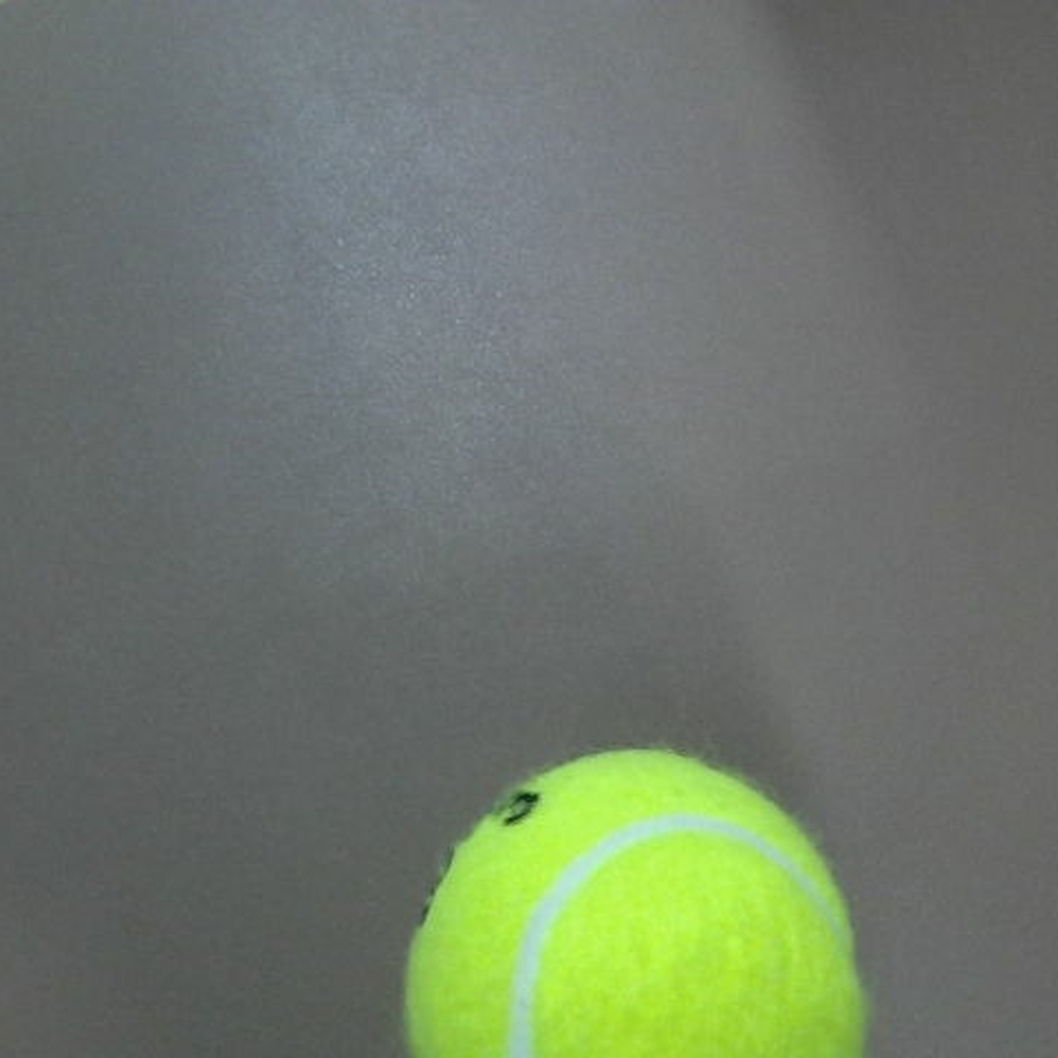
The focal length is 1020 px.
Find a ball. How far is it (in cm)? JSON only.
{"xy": [635, 909], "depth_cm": 12.7}
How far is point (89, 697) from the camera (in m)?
0.19
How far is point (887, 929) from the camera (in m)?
0.19
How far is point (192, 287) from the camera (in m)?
0.21
